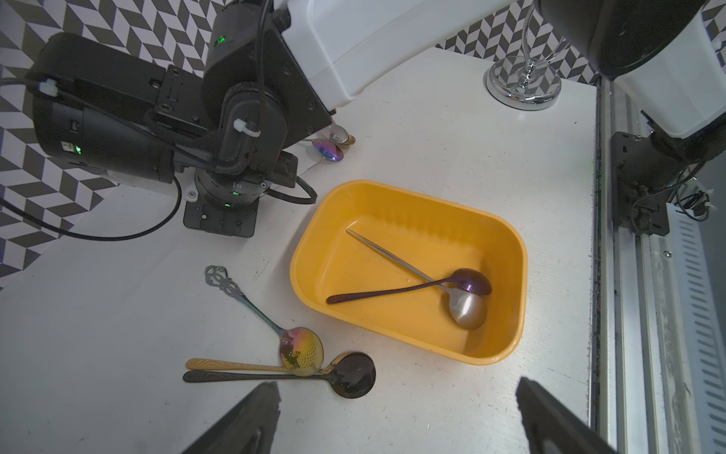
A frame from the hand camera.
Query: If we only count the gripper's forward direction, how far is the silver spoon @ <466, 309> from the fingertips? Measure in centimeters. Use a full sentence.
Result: Along the tool axis, the silver spoon @ <466, 309> sits beyond the tool tip by 16.9 centimeters.
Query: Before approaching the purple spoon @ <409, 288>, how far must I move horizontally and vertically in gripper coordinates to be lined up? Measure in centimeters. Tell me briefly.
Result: You'd move 3.2 centimeters right and 10.4 centimeters down.
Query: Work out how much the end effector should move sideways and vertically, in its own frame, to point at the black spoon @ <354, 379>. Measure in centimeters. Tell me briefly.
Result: It's 3.1 centimeters left and 14.9 centimeters down.
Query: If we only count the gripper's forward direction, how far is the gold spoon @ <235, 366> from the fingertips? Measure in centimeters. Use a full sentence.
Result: Along the tool axis, the gold spoon @ <235, 366> sits beyond the tool tip by 13.3 centimeters.
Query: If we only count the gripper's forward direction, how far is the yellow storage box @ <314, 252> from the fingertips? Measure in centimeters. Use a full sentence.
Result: Along the tool axis, the yellow storage box @ <314, 252> sits beyond the tool tip by 20.9 centimeters.
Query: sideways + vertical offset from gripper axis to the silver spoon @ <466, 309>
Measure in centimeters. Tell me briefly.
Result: You'd move 9.5 centimeters right and 10.9 centimeters down.
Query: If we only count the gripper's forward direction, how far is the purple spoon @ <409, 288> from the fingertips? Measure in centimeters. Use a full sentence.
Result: Along the tool axis, the purple spoon @ <409, 288> sits beyond the tool tip by 19.9 centimeters.
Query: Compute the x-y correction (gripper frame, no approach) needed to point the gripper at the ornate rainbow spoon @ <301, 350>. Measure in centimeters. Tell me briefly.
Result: Move the gripper 8.8 centimeters left and 13.2 centimeters down.
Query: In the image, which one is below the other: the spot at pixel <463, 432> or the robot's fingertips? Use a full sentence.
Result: In the image, the spot at pixel <463, 432> is below the robot's fingertips.
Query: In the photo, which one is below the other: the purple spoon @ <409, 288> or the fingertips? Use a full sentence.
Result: The fingertips appear below the purple spoon @ <409, 288> in the photo.
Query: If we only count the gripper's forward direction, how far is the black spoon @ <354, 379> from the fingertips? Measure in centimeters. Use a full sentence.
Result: Along the tool axis, the black spoon @ <354, 379> sits beyond the tool tip by 11.4 centimeters.
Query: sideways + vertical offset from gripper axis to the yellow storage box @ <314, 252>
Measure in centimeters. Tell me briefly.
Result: Go 8.4 centimeters left and 6.2 centimeters down.
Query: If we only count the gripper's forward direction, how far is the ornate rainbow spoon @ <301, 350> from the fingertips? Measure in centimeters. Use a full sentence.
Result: Along the tool axis, the ornate rainbow spoon @ <301, 350> sits beyond the tool tip by 13.3 centimeters.
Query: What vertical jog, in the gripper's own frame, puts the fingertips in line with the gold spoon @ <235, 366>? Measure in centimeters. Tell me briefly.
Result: Go 15.5 centimeters down.
